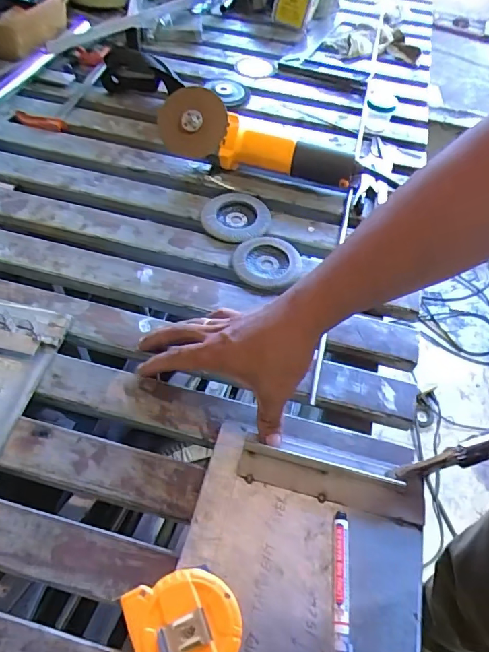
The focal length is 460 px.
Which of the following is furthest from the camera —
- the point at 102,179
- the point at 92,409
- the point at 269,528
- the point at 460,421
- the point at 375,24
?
the point at 460,421

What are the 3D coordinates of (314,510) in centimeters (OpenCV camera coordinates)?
(6.3, 16.7, 40.9)

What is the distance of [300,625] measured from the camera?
0.35 metres

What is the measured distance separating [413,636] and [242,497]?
0.17 meters

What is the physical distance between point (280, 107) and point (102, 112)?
0.30 metres

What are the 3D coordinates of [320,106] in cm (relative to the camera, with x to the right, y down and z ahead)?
(13.7, -39.6, 82.9)

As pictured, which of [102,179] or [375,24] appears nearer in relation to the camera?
[102,179]

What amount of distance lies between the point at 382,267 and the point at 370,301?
0.03m

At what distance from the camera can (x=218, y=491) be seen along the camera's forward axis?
41.2 cm

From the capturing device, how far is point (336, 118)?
806 mm

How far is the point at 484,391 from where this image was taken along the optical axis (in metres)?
1.49

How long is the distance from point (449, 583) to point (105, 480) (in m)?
0.59

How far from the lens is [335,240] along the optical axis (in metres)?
0.63

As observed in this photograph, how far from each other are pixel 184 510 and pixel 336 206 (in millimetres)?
463

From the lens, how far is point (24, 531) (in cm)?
38.5

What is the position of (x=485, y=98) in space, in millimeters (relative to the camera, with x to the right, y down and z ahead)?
(1052, -990, 1991)

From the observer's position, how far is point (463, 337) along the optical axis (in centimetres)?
160.5

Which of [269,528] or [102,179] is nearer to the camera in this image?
[269,528]

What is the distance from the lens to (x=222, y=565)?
37.7cm

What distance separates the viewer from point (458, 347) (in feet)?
5.21

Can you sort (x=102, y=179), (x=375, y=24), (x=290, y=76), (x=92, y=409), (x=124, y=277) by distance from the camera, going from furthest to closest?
(x=375, y=24) → (x=290, y=76) → (x=102, y=179) → (x=124, y=277) → (x=92, y=409)

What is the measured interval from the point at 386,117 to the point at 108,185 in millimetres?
475

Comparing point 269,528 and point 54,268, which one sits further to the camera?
point 54,268
